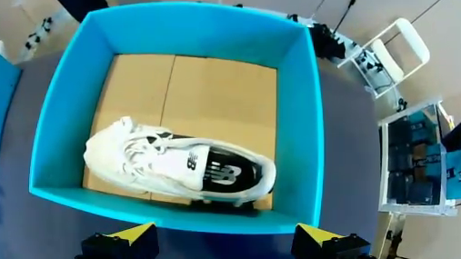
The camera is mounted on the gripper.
Query: narrower than 5.3 cm, the shoe at pixel (139, 158)?
Result: nope
Query: Estimate the real-world distance between the shoebox at pixel (238, 85) and the shoe at pixel (139, 158).
Result: 22.8 cm
